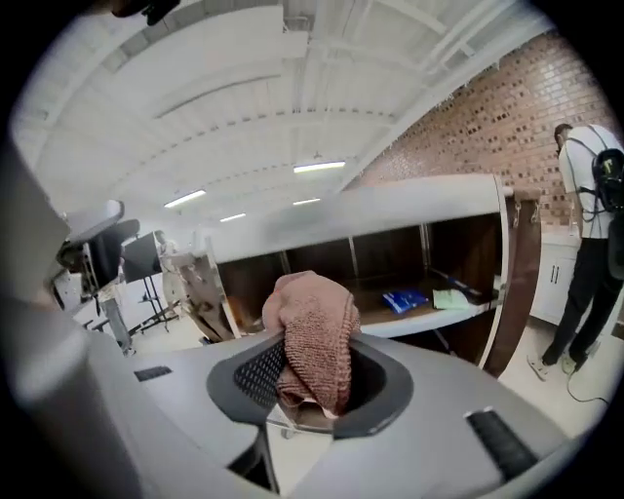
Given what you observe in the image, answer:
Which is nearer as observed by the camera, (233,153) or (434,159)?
(434,159)

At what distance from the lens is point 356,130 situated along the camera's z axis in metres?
2.452

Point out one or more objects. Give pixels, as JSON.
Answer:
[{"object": "reddish-brown knitted cloth", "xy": [315, 331]}]

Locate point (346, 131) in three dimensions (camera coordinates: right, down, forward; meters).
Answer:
(0.657, -2.406, 2.463)

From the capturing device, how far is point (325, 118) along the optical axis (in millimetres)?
1869

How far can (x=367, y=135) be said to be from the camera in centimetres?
267.7

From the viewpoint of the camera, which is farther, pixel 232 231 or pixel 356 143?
pixel 356 143

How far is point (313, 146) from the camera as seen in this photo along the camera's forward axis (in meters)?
2.910

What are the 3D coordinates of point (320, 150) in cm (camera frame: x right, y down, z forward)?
(14.9, -237.6, 312.1)

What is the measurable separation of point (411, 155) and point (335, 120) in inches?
55.29

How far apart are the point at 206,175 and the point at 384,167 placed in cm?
409.0

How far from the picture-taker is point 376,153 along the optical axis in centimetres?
286.8

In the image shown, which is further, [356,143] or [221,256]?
[356,143]

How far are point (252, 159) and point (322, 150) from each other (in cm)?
164.5

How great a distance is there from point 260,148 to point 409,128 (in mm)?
2783

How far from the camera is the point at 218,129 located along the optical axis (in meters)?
1.658

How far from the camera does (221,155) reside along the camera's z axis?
2.328 m

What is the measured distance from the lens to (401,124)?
1912 mm
